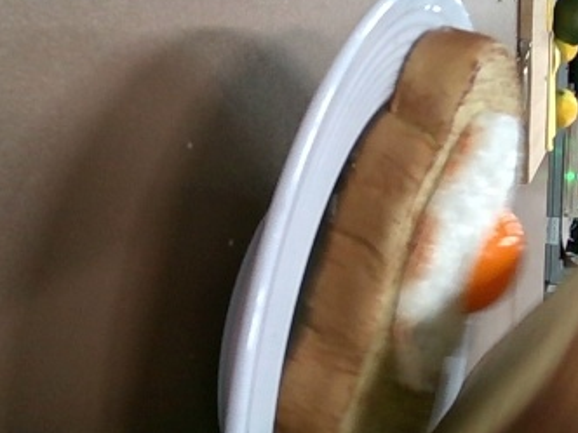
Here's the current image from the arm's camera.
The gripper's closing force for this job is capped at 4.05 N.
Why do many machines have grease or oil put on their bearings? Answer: Grease or oil reduces friction and wear between the moving parts.
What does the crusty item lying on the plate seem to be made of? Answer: It seems to be made of bread, though it could be a realistic imitation.
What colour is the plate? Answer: The plate is white.
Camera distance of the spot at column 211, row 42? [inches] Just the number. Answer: 7.0
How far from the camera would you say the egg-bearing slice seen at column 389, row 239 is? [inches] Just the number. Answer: 6.4
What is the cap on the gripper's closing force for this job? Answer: The closing force is capped at 4.05 N.
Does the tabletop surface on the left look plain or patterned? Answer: It looks mostly plain, with a broad dark shadow and a couple of tiny pale specks on it.
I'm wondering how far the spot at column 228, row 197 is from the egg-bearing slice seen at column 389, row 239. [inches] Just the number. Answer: 1.9
